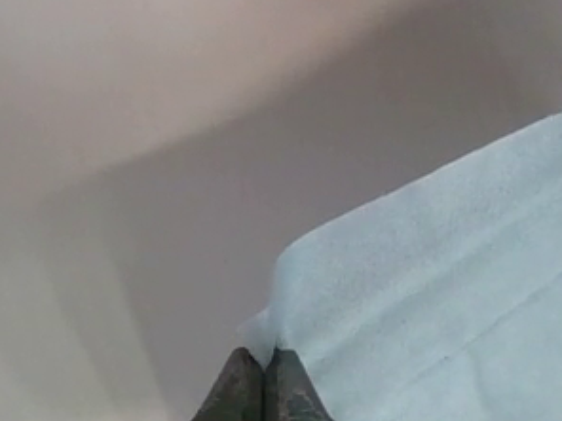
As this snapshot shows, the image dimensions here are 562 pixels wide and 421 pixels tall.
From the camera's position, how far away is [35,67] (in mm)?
171

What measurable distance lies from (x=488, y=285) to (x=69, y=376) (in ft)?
0.307

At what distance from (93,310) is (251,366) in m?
0.058

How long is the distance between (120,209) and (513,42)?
0.322 ft

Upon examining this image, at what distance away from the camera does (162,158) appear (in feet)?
0.583

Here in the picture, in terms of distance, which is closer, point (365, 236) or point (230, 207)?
point (365, 236)

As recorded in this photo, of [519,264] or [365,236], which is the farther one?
[519,264]

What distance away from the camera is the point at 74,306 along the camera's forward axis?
6.89 inches

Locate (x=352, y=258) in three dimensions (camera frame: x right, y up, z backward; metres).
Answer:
(0.013, -0.009, -0.155)

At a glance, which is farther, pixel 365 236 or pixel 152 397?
pixel 152 397

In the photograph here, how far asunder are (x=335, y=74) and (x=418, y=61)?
2.0 cm

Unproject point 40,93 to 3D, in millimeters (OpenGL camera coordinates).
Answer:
(-50, 24, -172)

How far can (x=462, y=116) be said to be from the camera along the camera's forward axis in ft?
0.630

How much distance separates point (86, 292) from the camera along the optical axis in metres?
0.176

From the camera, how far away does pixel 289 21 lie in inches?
7.18

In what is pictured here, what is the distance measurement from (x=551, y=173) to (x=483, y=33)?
0.135 feet

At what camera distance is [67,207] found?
0.570 feet

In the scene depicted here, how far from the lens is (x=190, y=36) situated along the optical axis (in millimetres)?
178

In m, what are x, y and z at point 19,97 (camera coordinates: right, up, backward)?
(-0.054, 0.023, -0.171)

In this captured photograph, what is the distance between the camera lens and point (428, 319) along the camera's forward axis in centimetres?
17.4
